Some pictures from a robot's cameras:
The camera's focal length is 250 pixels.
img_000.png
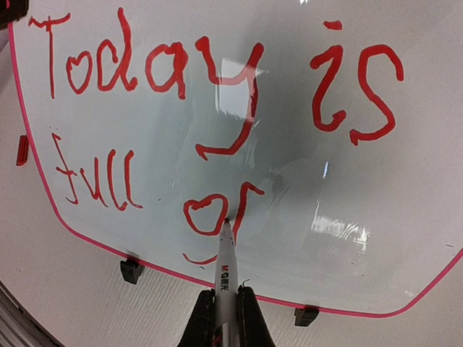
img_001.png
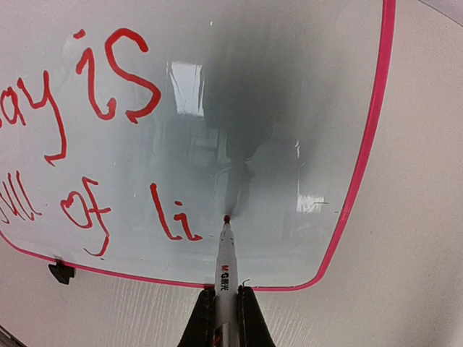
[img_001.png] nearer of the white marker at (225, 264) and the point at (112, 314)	the white marker at (225, 264)
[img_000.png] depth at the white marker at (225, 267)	11.1cm
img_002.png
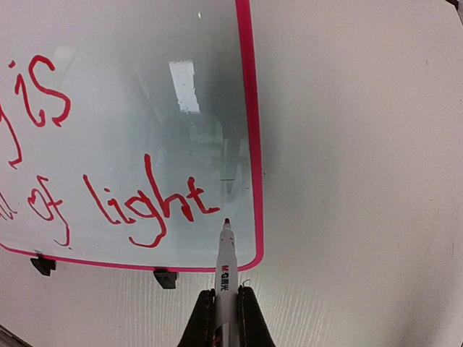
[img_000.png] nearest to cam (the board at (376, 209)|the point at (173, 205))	the board at (376, 209)
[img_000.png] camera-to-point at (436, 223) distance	11.4cm
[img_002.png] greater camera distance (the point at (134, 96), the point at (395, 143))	the point at (395, 143)
